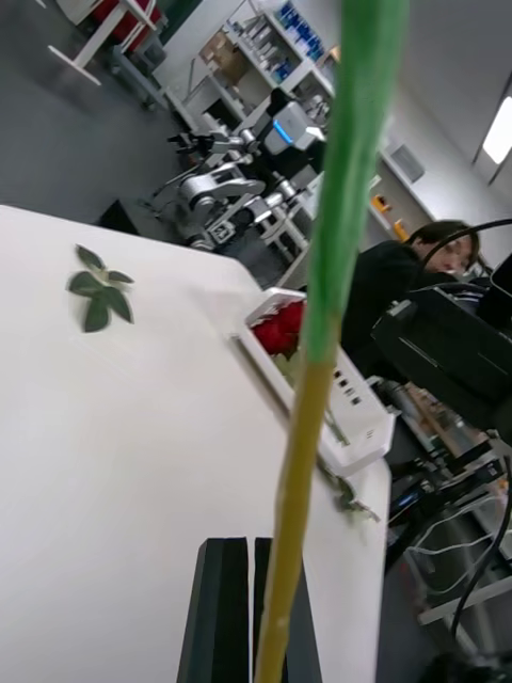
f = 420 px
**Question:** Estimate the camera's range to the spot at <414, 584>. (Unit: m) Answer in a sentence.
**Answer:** In this image, the depth of the spot at <414, 584> is roughly 2.661 m.

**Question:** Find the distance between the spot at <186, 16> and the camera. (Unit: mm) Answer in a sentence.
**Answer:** The spot at <186, 16> lies at roughly 6039 mm from the camera.

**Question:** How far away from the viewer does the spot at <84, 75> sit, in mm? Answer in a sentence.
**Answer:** The spot at <84, 75> has a depth from the camera of 4024 mm.

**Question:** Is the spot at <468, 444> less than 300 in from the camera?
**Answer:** yes

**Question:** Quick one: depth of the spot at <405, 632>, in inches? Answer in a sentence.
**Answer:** The estimated depth of the spot at <405, 632> from the camera is 86.9 in.

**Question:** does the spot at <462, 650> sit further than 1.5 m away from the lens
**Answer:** yes

